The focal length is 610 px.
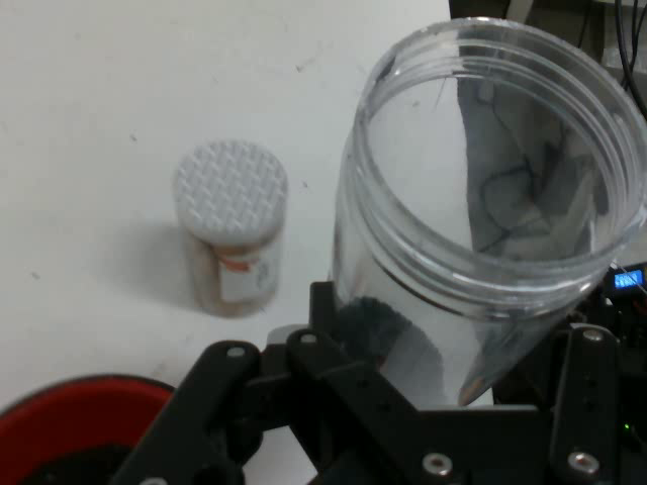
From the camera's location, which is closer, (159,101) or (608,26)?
(159,101)

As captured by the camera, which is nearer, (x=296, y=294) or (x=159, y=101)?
(x=296, y=294)

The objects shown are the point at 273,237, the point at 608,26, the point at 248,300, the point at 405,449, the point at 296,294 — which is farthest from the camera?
the point at 608,26

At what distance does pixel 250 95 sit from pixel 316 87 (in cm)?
6.1

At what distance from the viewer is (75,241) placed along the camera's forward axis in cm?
44.7

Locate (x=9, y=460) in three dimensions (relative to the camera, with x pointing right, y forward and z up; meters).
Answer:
(-0.170, 0.334, -0.119)

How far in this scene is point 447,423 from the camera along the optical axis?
115 millimetres

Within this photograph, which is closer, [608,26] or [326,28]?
[326,28]

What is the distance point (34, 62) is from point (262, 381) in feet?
1.63

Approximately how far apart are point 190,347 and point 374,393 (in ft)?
1.05

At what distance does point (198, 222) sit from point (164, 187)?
0.16 m

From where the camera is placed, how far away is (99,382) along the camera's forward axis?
13.25 inches

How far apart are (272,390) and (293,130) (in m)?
0.41

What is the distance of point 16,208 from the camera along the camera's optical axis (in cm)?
45.7

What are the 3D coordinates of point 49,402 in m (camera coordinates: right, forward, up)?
(-0.147, 0.331, -0.087)

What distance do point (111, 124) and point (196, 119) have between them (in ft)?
0.22

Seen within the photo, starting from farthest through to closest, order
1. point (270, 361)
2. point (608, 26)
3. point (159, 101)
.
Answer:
1. point (608, 26)
2. point (159, 101)
3. point (270, 361)

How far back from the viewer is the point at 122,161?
488 millimetres

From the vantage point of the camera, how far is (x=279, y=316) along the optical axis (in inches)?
17.05

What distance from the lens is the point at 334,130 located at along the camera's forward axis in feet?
1.73

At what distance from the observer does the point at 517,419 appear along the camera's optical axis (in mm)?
117

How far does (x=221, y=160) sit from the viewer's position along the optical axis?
1.152ft

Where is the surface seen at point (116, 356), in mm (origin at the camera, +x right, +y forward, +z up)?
(-137, 407, -76)
